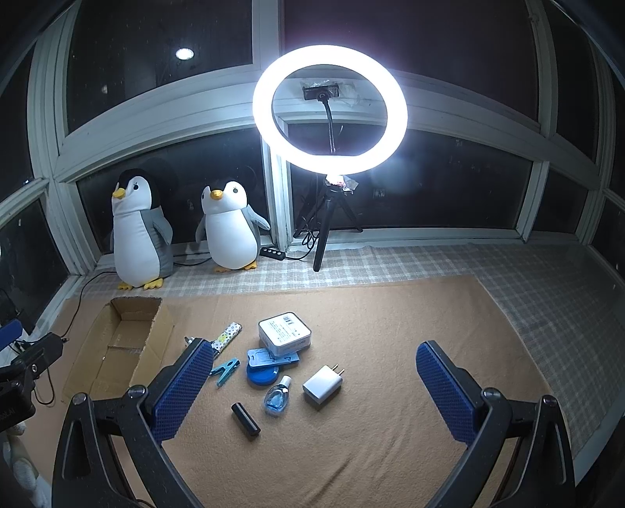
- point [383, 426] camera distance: 27.4 cm.
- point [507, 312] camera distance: 41.7 cm.
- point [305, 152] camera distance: 41.8 cm.
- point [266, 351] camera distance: 36.4 cm.
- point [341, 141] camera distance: 48.7 cm.
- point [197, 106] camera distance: 37.3 cm.
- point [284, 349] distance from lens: 35.5 cm.
